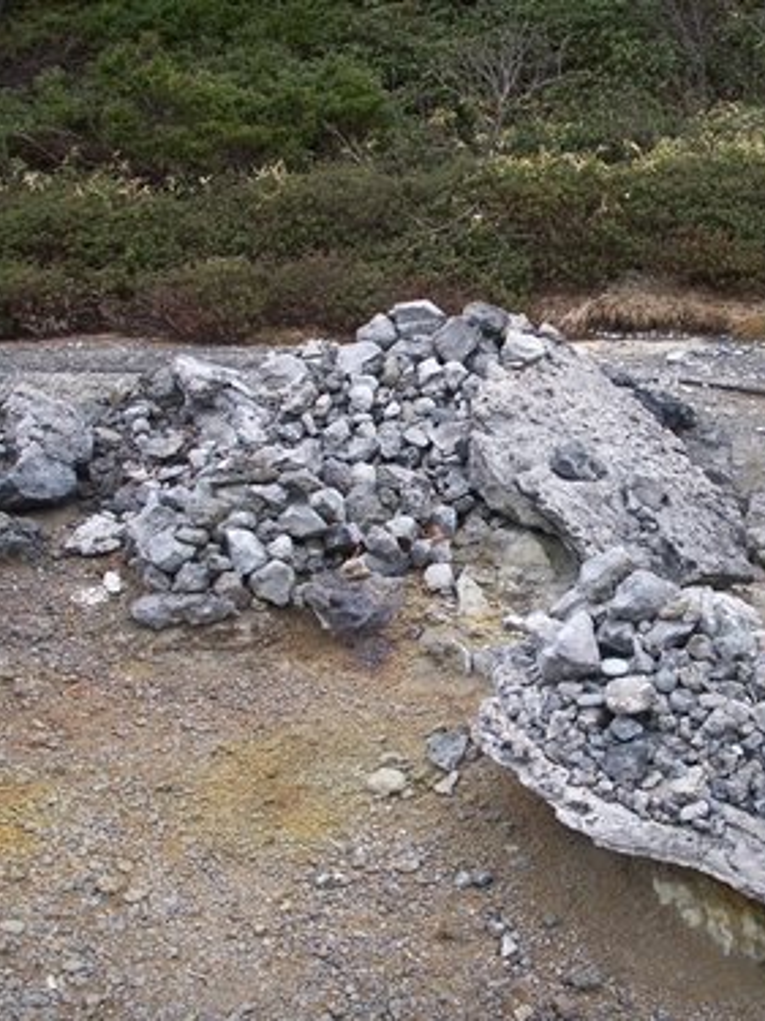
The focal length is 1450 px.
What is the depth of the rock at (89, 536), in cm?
615.0
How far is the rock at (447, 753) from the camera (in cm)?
385.0
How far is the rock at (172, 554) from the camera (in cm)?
550.0
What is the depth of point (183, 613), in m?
5.442
